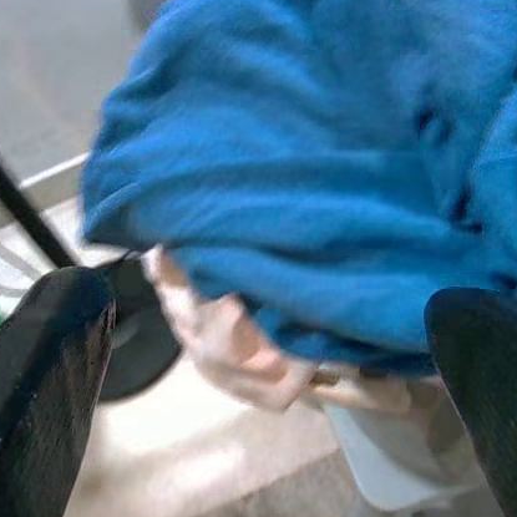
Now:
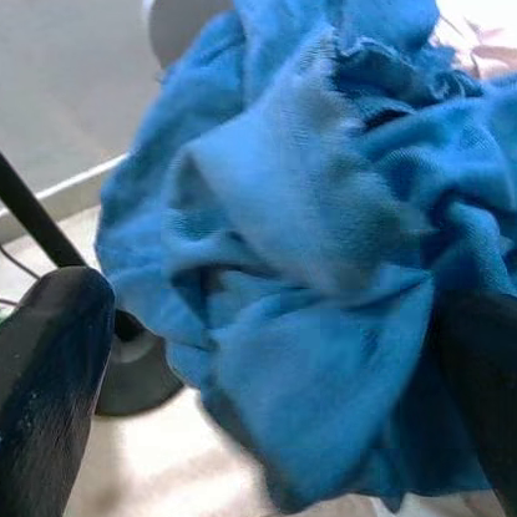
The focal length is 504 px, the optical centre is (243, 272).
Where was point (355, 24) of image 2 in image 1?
out of view
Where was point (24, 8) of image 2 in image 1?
out of view
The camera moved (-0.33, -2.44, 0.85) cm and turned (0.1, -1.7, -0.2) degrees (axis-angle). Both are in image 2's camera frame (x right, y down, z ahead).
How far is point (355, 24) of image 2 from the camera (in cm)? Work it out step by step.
In image 1: out of view, so can't triangulate
Estimated depth ≈ 11.2 cm
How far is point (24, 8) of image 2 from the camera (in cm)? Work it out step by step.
In image 1: out of view, so can't triangulate
Estimated depth ≈ 84.6 cm
